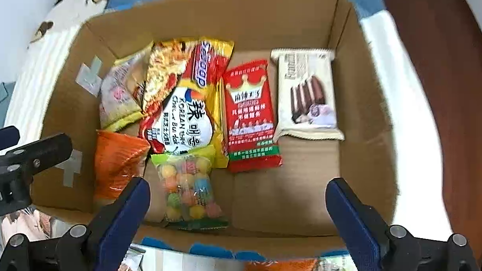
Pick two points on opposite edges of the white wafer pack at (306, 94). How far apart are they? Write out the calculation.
Physical span ≈ 6.3 cm
Endpoints: (277, 96), (334, 94)
Span in pixels = √((334 - 277)² + (96 - 94)²) = 57 px
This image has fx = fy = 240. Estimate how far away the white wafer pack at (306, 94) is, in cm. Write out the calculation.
Depth = focal length × physical span / span in pixels = 240 × 6.3 / 57 = 26.5 cm
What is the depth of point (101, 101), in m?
0.310
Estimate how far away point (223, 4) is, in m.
0.254
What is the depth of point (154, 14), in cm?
26.9
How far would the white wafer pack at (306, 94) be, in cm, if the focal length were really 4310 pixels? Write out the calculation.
Depth = focal length × physical span / span in pixels = 4310 × 6.3 / 57 = 476.4 cm
